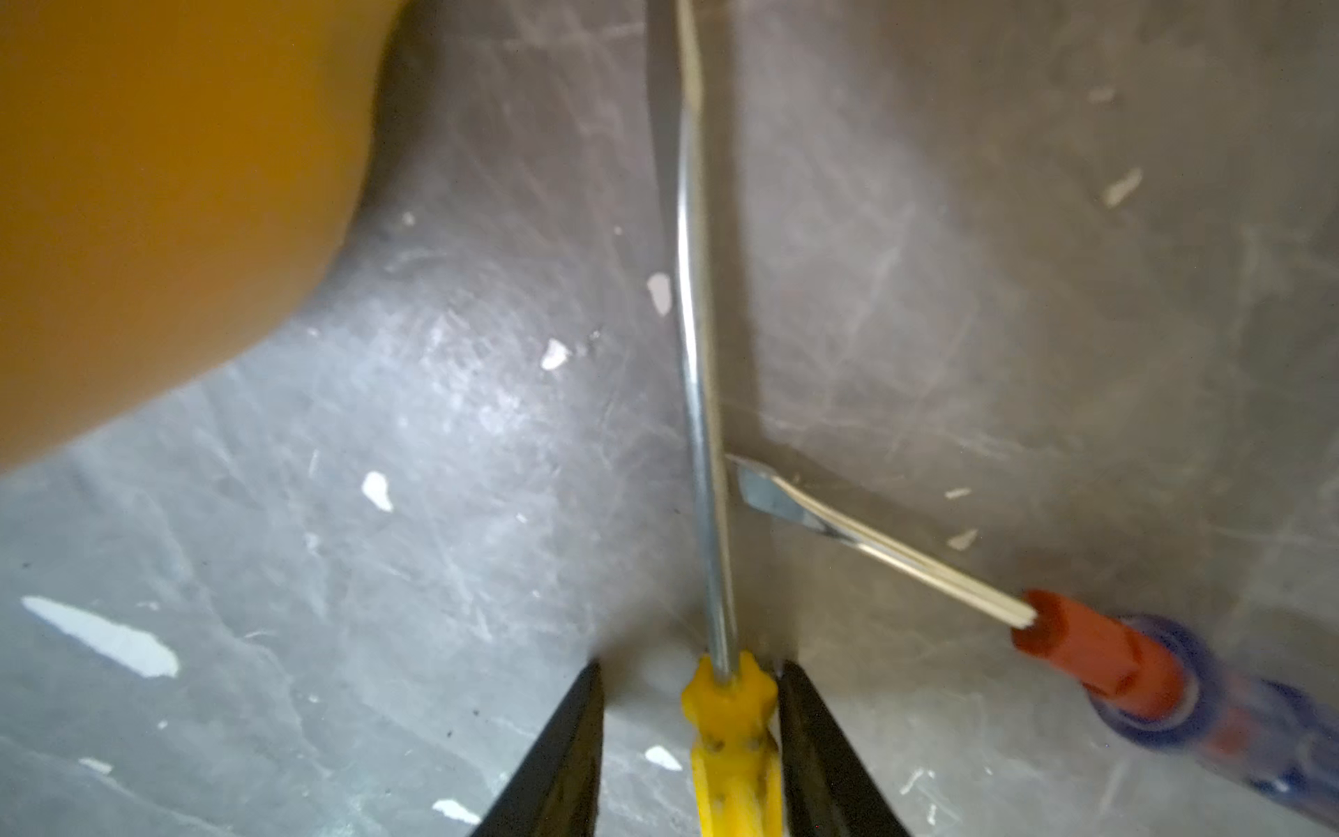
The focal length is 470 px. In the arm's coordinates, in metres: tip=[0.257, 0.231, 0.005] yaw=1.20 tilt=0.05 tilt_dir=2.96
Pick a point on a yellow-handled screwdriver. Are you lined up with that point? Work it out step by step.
Yellow-handled screwdriver: pixel (731, 740)
Where the gripper would land: (675, 687)
Error right in the image ≈ 0.011 m
Error up in the image ≈ 0.002 m
Image right, in the arm's axes = (cos(yaw), sin(yaw)) = (cos(1.20), sin(1.20)) = (0.362, 0.932)
Image up, in the arm's axes = (-sin(yaw), cos(yaw)) = (-0.932, 0.362)
Move = error right × image right + error up × image up = 0.011 × (0.362, 0.932) + 0.002 × (-0.932, 0.362) = (0.002, 0.011) m
Target = tip + move = (0.257, 0.231) + (0.002, 0.011) = (0.259, 0.242) m
Distance to move = √(0.002² + 0.011²) = 0.011 m
Lined up (within 0.02 m)? 0.011 < 0.02, so yes
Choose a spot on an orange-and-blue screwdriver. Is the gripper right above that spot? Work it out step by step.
Orange-and-blue screwdriver: pixel (1100, 651)
Where the gripper would land: (675, 687)
Error right in the image ≈ 0.067 m
Error up in the image ≈ 0.024 m
Image right, in the arm's axes = (cos(yaw), sin(yaw)) = (cos(1.20), sin(1.20)) = (0.362, 0.932)
Image up, in the arm's axes = (-sin(yaw), cos(yaw)) = (-0.932, 0.362)
Move = error right × image right + error up × image up = 0.067 × (0.362, 0.932) + 0.024 × (-0.932, 0.362) = (0.002, 0.071) m
Target = tip + move = (0.257, 0.231) + (0.002, 0.071) = (0.259, 0.302) m
Distance to move = √(0.002² + 0.071²) = 0.071 m
Lined up (within 0.02 m)? 0.071 ≥ 0.02, so no
